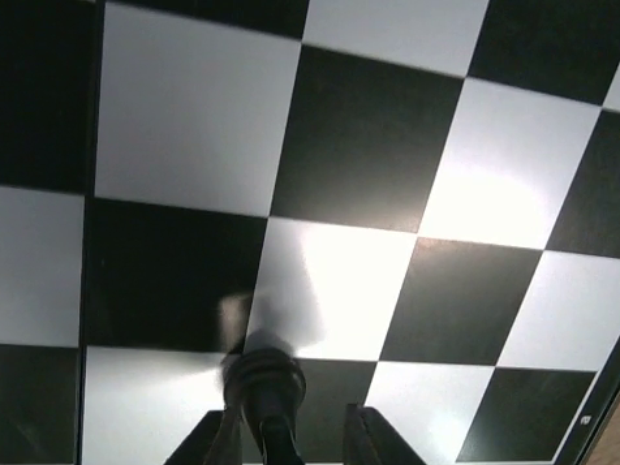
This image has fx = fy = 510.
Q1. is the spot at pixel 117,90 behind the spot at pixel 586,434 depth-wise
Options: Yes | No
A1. No

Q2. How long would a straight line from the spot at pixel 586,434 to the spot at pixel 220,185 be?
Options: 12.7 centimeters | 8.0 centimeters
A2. 12.7 centimeters

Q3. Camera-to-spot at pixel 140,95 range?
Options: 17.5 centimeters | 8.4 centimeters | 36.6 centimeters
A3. 8.4 centimeters

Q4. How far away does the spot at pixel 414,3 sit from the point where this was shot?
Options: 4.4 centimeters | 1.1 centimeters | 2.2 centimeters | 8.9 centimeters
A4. 8.9 centimeters

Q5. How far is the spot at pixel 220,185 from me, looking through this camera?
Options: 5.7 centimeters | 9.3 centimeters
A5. 9.3 centimeters

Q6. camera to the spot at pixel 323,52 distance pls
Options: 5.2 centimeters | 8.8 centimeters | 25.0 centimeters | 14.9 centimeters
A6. 8.8 centimeters

